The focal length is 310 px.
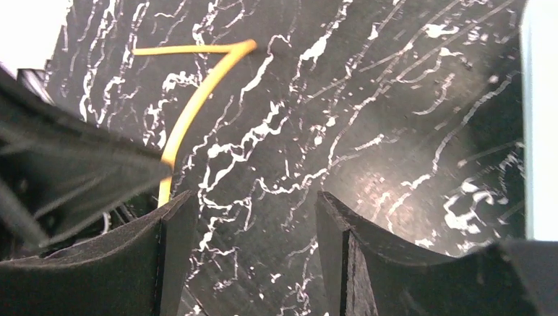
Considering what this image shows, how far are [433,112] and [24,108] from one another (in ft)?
0.877

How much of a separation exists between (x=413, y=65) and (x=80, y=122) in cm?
24.1

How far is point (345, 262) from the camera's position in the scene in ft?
0.303

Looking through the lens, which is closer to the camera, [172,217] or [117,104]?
[172,217]

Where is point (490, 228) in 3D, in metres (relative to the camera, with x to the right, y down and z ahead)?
(0.165, 0.055, 0.245)

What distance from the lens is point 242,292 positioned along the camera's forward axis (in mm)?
378

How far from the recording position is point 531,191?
0.114 metres

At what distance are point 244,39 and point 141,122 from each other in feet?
0.644

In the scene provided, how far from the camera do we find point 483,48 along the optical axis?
0.761 ft

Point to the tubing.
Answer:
(196, 103)

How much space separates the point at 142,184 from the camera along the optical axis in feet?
0.643

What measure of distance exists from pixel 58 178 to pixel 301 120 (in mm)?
208

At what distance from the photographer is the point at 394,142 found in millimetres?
271

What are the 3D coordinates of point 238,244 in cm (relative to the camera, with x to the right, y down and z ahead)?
(-4.8, 10.3, 37.0)

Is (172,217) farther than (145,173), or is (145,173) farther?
(145,173)

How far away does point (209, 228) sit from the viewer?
15.35 inches

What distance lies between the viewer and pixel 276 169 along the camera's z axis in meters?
0.331

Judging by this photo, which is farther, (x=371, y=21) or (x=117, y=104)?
(x=117, y=104)
